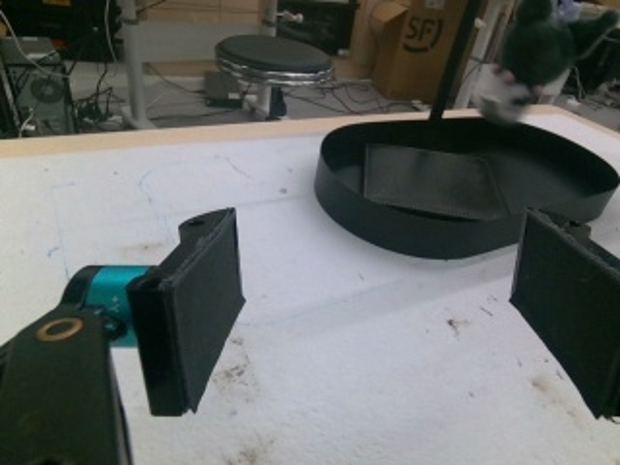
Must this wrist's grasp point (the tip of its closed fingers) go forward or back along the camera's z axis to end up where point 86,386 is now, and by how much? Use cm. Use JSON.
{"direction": "back", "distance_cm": 5.7}

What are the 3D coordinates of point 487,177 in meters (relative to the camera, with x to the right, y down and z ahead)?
(0.152, -0.047, 0.349)

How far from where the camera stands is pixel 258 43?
1.17m

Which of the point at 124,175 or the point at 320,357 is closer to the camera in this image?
the point at 320,357

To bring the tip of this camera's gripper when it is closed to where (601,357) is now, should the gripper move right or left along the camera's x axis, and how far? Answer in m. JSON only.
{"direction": "right", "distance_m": 0.036}

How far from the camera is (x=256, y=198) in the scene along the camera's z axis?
0.30 meters

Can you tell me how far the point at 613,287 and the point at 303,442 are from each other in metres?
0.13

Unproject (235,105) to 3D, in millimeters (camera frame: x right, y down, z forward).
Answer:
(-368, -634, 2132)

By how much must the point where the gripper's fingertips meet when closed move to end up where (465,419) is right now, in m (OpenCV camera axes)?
(0.051, 0.075, 0.068)

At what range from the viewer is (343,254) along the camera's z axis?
265 millimetres

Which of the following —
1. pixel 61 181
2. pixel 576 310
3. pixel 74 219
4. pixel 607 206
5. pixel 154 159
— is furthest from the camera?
pixel 607 206

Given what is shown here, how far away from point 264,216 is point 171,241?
63 mm

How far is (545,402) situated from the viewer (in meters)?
0.19

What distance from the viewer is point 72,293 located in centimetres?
8.1

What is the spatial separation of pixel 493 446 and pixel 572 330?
11.6cm

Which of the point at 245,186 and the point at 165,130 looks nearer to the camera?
the point at 245,186

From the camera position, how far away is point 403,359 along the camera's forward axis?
20.4 centimetres

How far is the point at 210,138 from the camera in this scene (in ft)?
1.23

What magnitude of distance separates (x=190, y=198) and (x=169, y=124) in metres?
1.70

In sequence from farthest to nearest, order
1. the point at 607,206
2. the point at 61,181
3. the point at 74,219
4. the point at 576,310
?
the point at 607,206
the point at 61,181
the point at 74,219
the point at 576,310

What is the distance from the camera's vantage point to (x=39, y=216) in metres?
0.26

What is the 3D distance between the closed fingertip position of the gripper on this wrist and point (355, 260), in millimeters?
150

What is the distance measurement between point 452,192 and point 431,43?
239.6cm

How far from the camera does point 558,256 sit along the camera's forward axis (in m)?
0.09

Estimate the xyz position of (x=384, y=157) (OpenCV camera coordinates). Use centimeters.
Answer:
(6.4, -6.3, 35.3)

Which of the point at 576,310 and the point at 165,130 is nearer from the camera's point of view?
the point at 576,310

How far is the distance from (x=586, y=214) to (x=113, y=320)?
0.36 metres
